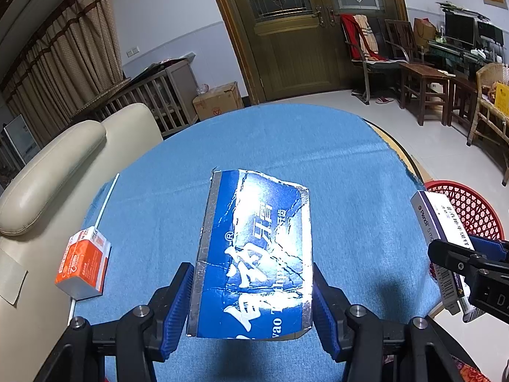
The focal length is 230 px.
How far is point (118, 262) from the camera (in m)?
0.403
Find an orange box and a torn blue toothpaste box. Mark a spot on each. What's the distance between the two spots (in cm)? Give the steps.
Orange box: at (84, 269), depth ≈ 32.9 cm
Torn blue toothpaste box: at (257, 243), depth ≈ 10.5 cm
Difference across the image ≈ 31.9 cm
Depth difference = 32.9 − 10.5 = 22.4 cm
Total distance = √(difference across the image² + depth difference²) = √(31.9² + 22.4²) = 39.0 cm
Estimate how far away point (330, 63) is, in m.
2.153
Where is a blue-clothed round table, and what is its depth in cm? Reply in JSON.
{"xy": [283, 148], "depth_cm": 52.2}
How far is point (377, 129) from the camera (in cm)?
47.6
